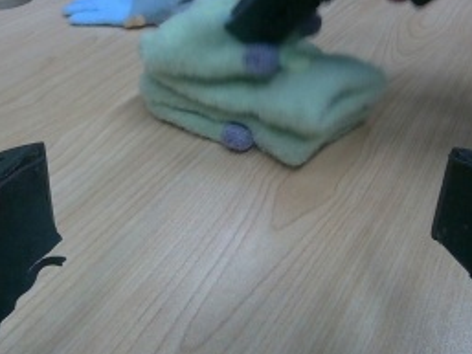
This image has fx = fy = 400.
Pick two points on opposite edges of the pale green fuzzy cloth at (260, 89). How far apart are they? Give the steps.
Real size: about 11.3 cm
Opposite edges: (147, 31), (346, 133)
Apparent size = sqrt((346 - 147)^2 + (133 - 31)^2) = 224 px
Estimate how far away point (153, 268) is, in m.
0.15
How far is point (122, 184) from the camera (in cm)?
19.0
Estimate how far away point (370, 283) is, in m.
0.14
